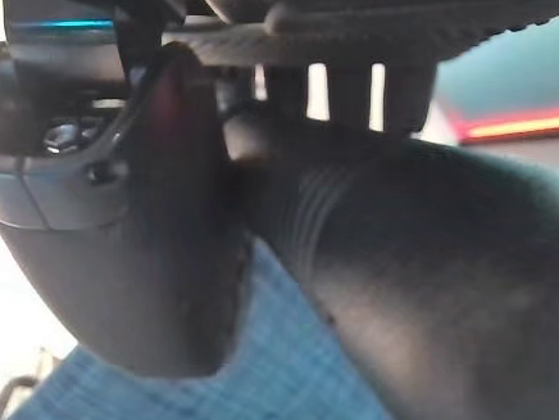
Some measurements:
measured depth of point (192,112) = 2.8 in
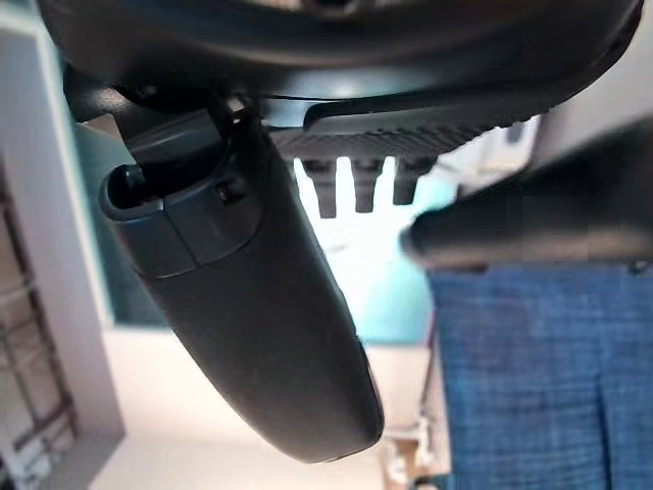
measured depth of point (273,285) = 2.6 in
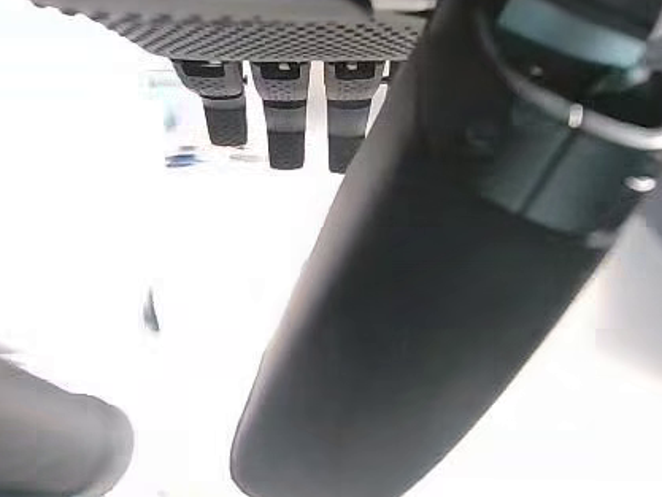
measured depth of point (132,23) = 2.7 in
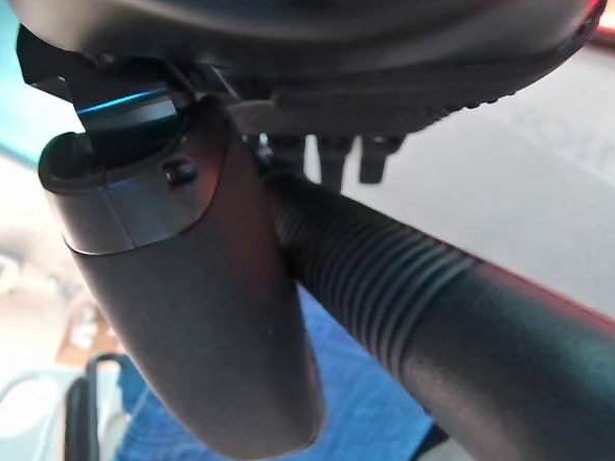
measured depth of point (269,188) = 3.6 in
